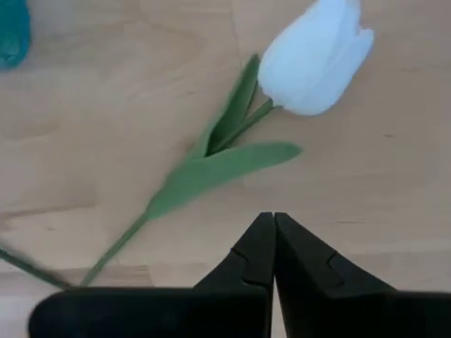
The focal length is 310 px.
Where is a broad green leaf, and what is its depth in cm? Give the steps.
Location: (231, 115)
Edge pixels: (224, 106), (243, 119)
Apparent span = sqrt((243 - 224)^2 + (119 - 106)^2) = 23 px
Physical span ≈ 1.1 cm
Depth = focal length * physical span / apparent span = 310 * 1.1 / 23 = 14.8 cm
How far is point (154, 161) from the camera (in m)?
0.171
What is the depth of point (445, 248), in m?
0.167
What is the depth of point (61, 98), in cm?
16.7
